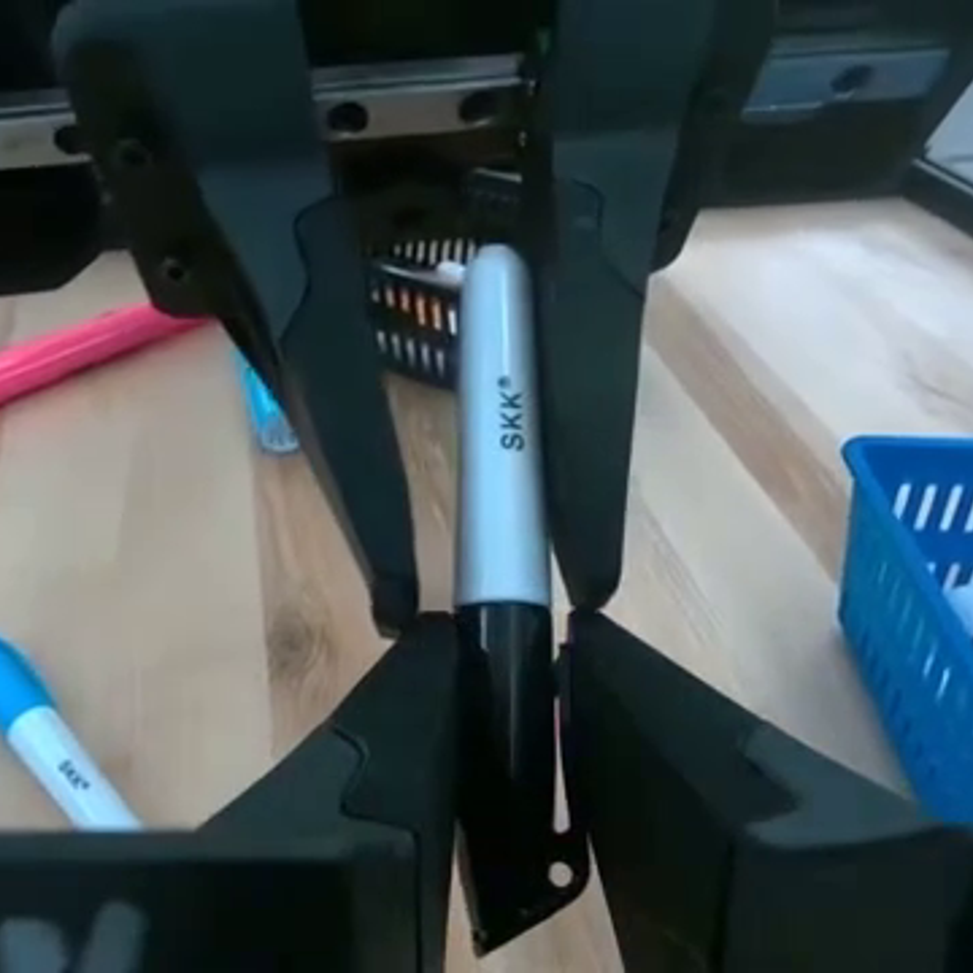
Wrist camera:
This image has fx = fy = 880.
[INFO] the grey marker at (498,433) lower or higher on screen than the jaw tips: higher
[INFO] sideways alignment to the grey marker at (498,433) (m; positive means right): -0.002
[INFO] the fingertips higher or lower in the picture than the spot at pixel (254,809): higher
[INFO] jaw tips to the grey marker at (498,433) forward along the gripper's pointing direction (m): 0.009
